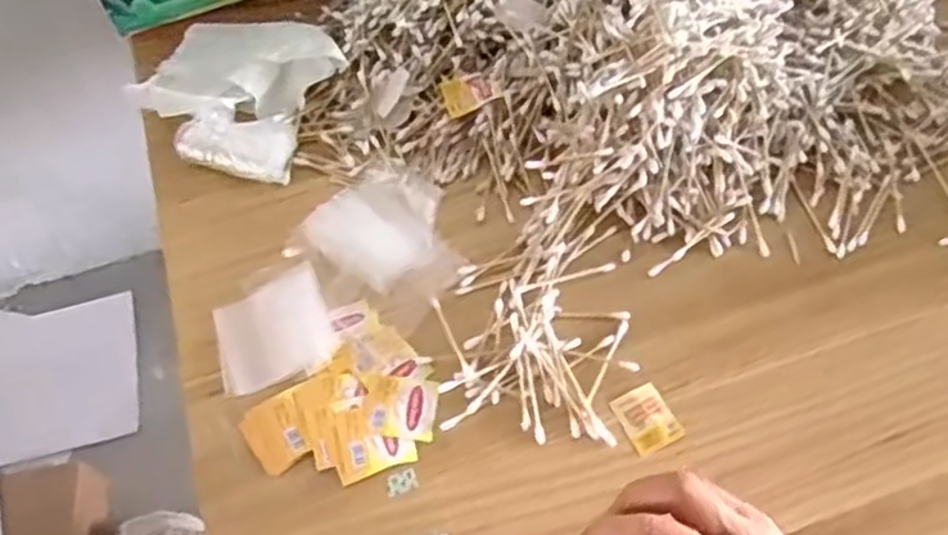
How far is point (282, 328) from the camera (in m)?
0.536
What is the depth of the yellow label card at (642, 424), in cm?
50.8
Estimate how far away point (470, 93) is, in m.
0.619
